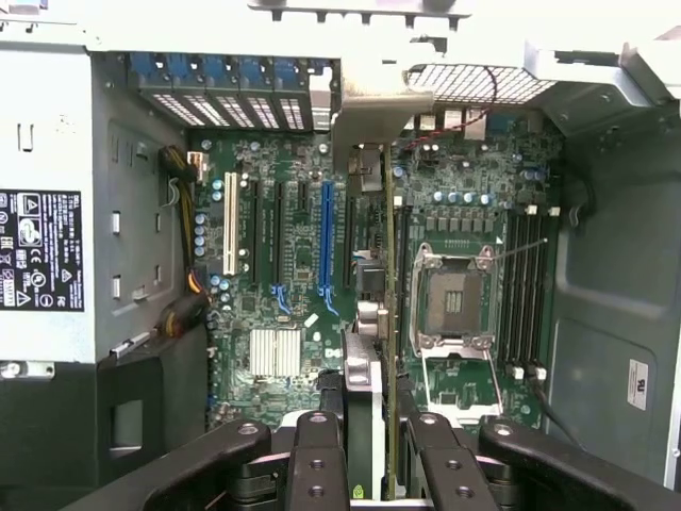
[INFO] larger camera distance the motherboard at (287, 309) or the gpu at (388, 319): the motherboard
[INFO] further back: pixel (364, 349) or pixel (316, 32): pixel (316, 32)
[INFO] the CPU socket at (452, 303) camera distance: 14.7 in
[INFO] farther from lens, pixel (543, 257) or pixel (197, 104): pixel (543, 257)
[INFO] nearest to cam (pixel (152, 218)|pixel (164, 81)): pixel (164, 81)
[INFO] 3D distance between the CPU socket at (452, 303) and the gpu at (388, 319): 10.0 in
[INFO] distance from camera to pixel (232, 333): 14.7 in
